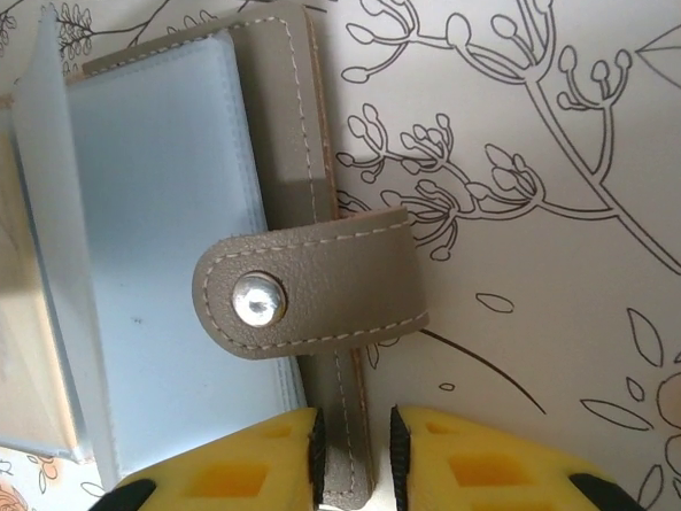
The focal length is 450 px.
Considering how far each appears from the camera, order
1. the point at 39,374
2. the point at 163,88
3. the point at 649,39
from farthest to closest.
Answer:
the point at 39,374, the point at 163,88, the point at 649,39

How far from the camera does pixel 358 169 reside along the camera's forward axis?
0.09 m

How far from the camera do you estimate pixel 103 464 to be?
117 millimetres

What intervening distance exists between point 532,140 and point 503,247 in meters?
0.02

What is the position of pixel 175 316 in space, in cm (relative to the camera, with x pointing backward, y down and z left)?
(-9.7, 1.3, 3.6)

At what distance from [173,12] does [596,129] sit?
0.294ft

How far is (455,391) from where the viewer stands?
8.7 cm

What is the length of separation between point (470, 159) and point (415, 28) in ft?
0.08

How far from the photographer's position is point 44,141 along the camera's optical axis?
101 mm

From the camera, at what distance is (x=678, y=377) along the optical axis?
0.232 feet

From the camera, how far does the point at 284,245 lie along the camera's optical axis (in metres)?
0.08

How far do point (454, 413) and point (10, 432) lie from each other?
13.0cm

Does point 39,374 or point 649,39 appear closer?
point 649,39

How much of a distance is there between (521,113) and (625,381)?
4.9 centimetres

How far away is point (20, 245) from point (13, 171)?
19mm

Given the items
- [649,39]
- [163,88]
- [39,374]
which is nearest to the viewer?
[649,39]

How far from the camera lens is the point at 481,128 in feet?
0.25

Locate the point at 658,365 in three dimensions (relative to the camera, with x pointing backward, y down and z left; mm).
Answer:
(-72, 18, -52)

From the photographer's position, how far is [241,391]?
9.6 centimetres

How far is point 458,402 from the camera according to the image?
3.42 inches

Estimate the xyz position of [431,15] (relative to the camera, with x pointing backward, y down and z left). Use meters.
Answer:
(-0.077, -0.042, -0.016)

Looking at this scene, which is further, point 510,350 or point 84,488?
point 84,488

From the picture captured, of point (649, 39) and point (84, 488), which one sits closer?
point (649, 39)
